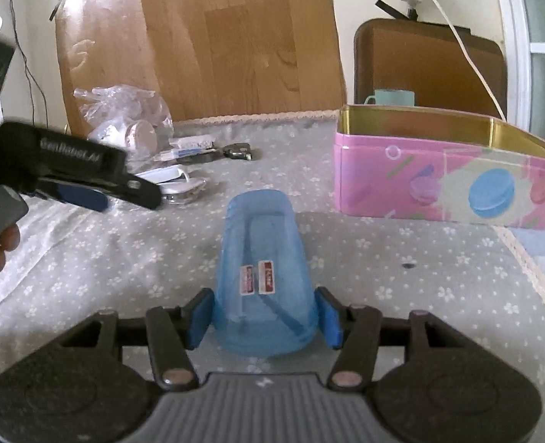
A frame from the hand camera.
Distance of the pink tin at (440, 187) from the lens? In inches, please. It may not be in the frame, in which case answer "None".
8.6 in

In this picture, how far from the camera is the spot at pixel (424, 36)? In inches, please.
16.6 in

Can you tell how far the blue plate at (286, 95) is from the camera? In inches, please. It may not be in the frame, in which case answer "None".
None

